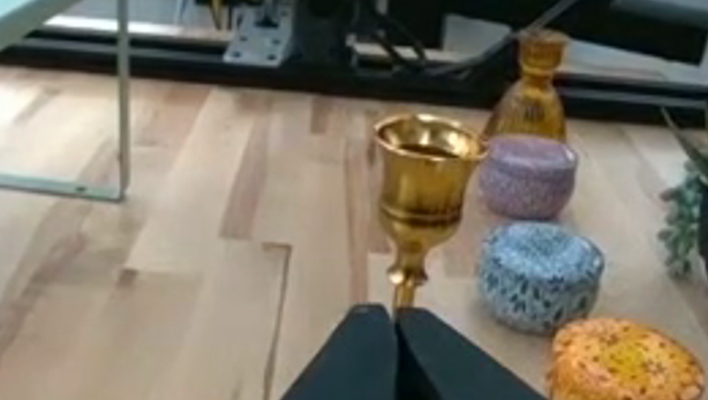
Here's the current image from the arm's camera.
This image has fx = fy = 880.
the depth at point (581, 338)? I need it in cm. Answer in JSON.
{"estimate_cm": 38.7}
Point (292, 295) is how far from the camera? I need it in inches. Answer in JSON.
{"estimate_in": 18.7}
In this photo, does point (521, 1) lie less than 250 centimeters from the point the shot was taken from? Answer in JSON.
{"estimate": true}
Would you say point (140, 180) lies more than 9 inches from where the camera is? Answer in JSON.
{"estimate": true}
